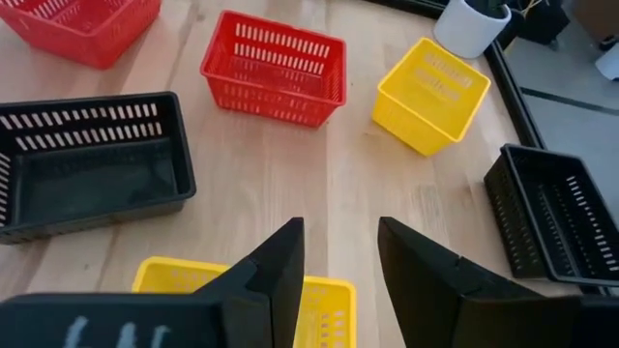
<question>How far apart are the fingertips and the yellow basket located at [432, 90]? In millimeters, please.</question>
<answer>413 millimetres</answer>
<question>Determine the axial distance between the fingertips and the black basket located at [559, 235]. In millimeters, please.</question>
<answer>227 millimetres</answer>
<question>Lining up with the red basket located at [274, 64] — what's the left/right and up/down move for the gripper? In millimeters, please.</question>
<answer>58 millimetres to the left, then 50 millimetres up</answer>
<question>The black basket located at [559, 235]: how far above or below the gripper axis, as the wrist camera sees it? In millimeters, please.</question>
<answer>139 millimetres down</answer>
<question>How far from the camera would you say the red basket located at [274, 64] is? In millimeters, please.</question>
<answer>404 millimetres</answer>
